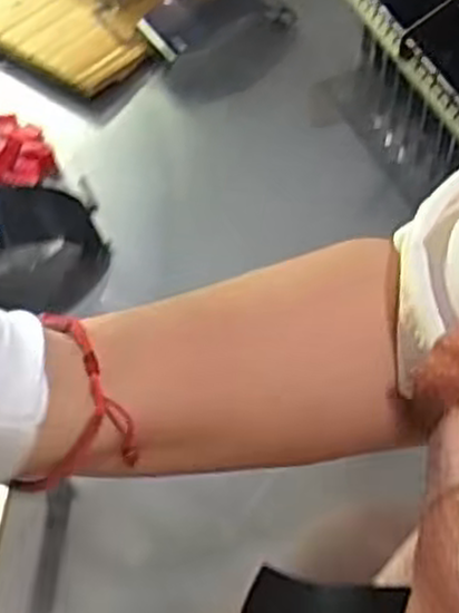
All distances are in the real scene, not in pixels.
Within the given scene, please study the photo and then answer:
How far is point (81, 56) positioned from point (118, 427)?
1.890 feet

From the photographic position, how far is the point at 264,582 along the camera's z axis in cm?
53.0

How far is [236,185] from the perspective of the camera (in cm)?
81.8

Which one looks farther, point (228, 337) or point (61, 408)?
point (228, 337)

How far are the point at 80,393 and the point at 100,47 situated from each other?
59.5cm

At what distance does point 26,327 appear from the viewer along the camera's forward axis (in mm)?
272

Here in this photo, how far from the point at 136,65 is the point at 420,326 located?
522 mm

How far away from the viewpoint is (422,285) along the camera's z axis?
35.2cm

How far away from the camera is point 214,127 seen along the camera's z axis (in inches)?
32.32

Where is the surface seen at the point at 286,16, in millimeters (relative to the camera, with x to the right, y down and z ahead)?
(57, -287, 823)

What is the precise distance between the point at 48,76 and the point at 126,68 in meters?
0.072

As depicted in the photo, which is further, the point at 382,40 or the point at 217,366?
the point at 382,40

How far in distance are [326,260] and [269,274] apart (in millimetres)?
32

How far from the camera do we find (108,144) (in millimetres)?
743

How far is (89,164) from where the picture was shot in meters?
0.731

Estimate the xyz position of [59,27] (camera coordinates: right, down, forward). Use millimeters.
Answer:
(-166, -271, 814)

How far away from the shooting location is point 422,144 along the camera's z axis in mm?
748

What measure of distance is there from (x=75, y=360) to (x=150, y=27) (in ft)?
1.910

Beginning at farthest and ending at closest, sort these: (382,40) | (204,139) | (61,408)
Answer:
(204,139) > (382,40) > (61,408)

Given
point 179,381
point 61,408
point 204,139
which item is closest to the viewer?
point 61,408

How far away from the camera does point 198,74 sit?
79.9 cm

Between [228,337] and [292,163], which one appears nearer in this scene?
[228,337]

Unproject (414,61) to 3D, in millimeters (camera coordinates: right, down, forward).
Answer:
(149, -196, 671)
